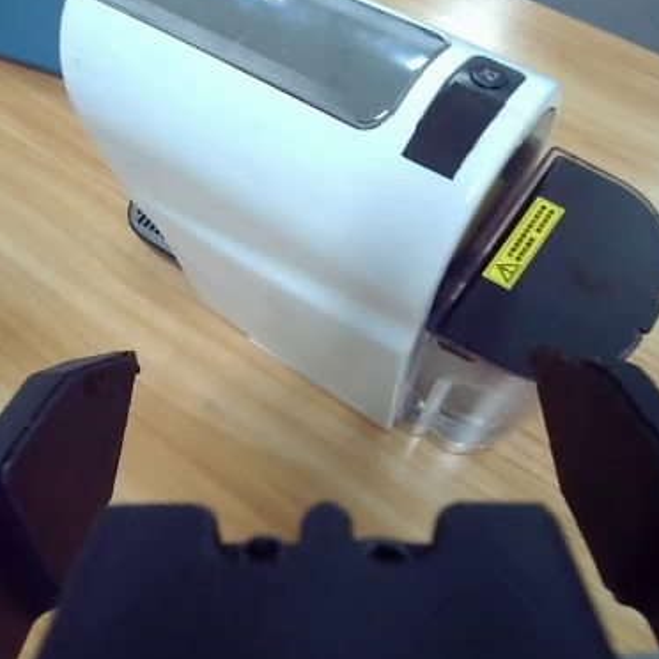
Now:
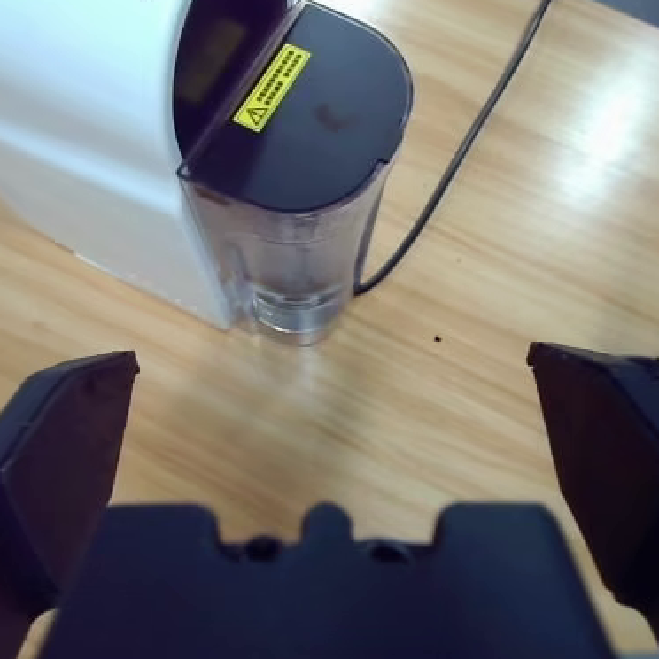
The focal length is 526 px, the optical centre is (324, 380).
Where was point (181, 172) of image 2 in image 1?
[427, 325]
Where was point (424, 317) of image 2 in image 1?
hidden
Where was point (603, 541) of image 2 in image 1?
on the gripper
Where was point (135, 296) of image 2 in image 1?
[300, 385]
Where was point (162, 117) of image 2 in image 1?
[435, 285]
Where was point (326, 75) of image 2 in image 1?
[582, 233]
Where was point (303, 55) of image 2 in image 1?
[556, 211]
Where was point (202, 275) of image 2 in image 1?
[395, 393]
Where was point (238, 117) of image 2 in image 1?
[487, 272]
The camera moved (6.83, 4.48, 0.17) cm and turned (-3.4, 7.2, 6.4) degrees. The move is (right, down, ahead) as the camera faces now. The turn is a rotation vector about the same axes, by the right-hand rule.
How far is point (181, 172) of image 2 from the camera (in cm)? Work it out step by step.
Same point in image 1: (427, 325)
Lens distortion: small
Corrected for the turn = (427, 325) rotated by (3.4, -7.2, -6.4) degrees = (352, 287)
Disparity in x = 352 − 181 = 171 px
Pixels from centre = 352 − 324 = 28 px
Depth = (focal length × move right − pixels from centre × move ahead) / disparity = (526 × 6.83 − 28 × 0.17) / 171 = (3592.58 − 4.76) / 171 = 3587.82 / 171 = 21.0 cm
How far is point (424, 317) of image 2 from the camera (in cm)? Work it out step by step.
Same point in image 1: hidden, so can't triangulate
Depth ≈ 37.5 cm
